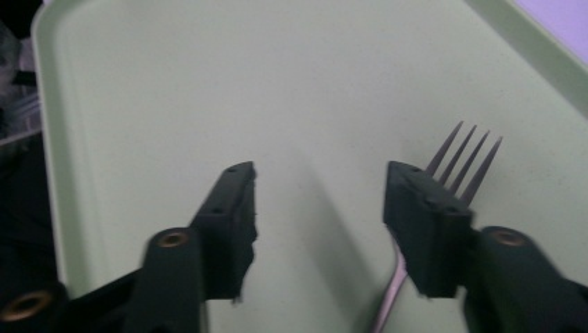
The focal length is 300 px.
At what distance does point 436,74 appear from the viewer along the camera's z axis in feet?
0.541

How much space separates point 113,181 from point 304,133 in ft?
0.387

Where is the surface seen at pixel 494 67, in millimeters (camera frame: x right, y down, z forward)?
(107, -53, 159)

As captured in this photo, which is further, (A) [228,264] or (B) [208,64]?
(B) [208,64]

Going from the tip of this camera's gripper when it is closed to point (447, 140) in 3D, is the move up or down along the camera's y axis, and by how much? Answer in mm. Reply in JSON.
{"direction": "up", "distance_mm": 19}

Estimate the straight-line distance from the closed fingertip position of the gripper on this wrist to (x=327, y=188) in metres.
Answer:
0.044

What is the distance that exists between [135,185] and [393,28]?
17.9 cm

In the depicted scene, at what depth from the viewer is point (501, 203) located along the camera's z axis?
0.137m

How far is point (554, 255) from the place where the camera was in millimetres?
127

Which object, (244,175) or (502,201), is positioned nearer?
(244,175)

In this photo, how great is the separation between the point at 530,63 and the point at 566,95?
23mm

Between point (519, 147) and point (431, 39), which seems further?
point (431, 39)

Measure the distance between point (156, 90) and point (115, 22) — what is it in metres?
0.082

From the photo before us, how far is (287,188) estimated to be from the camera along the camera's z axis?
15.9 centimetres

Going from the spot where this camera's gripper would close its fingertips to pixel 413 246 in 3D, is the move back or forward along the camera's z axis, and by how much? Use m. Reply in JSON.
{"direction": "back", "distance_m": 0.031}

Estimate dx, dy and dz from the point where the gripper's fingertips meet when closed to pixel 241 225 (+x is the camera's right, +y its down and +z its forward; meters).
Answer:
(-0.023, 0.009, -0.032)

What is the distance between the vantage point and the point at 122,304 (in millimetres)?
63

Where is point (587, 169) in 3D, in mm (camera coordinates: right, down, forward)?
(132, 2, 135)

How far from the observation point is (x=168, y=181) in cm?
17.3

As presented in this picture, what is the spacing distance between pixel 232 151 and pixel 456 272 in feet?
0.421

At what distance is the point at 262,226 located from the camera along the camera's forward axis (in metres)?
0.154

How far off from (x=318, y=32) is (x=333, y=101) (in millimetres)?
52

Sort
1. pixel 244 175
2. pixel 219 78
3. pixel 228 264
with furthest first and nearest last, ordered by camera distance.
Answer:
pixel 219 78 → pixel 244 175 → pixel 228 264

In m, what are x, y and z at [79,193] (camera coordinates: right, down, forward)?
(-0.128, 0.016, 0.179)

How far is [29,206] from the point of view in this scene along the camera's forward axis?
285 mm

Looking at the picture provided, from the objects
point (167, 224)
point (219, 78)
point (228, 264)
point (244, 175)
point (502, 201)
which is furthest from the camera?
point (219, 78)

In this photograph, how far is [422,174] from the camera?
3.55 inches
